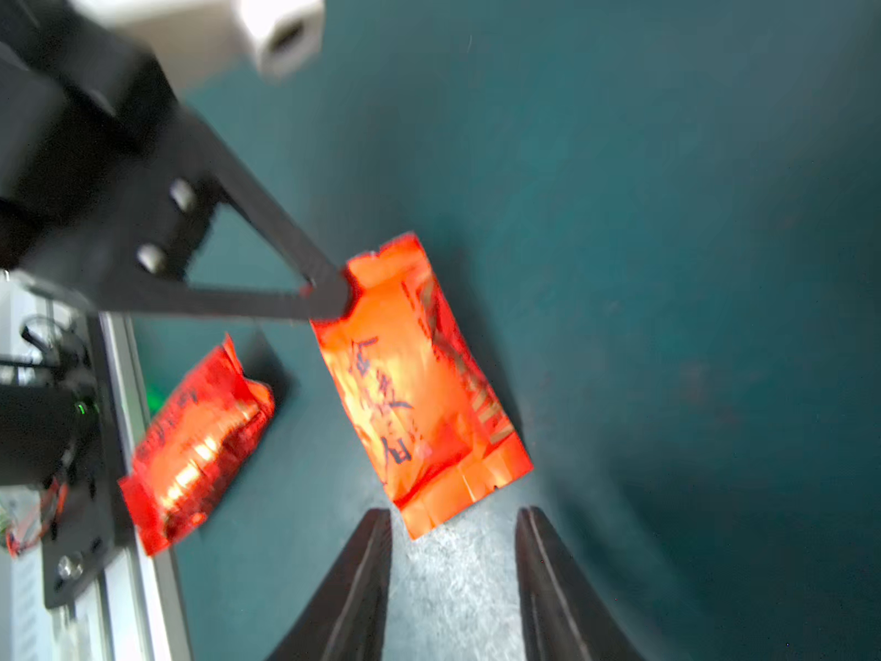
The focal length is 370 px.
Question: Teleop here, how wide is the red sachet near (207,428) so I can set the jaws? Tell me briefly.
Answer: Looks like 55 millimeters.

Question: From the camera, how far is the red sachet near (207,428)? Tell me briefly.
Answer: The depth is 193 millimeters.

